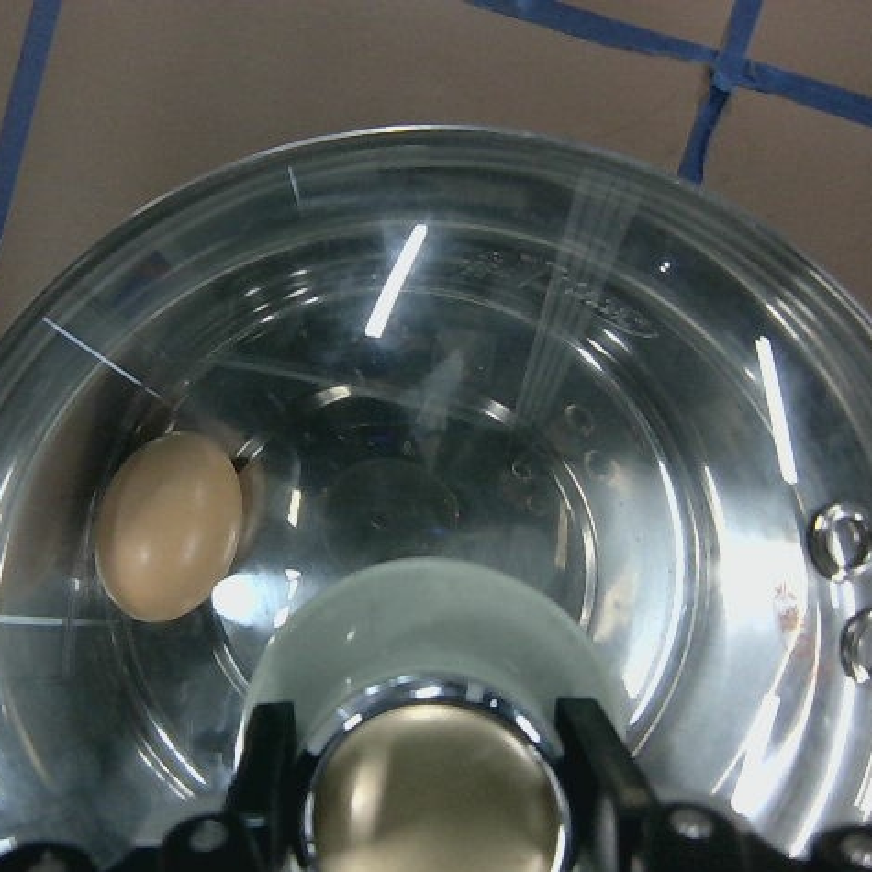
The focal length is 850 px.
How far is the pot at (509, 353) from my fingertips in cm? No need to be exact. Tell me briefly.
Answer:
I'd put it at 14 centimetres.
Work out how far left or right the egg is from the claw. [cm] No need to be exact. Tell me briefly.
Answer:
7 centimetres to the left or so.
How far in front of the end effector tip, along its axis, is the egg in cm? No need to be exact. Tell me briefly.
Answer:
Estimated 9 centimetres.
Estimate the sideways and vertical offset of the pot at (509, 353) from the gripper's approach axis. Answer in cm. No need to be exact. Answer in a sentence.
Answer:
It's 3 centimetres to the right and 7 centimetres up in the gripper's frame.
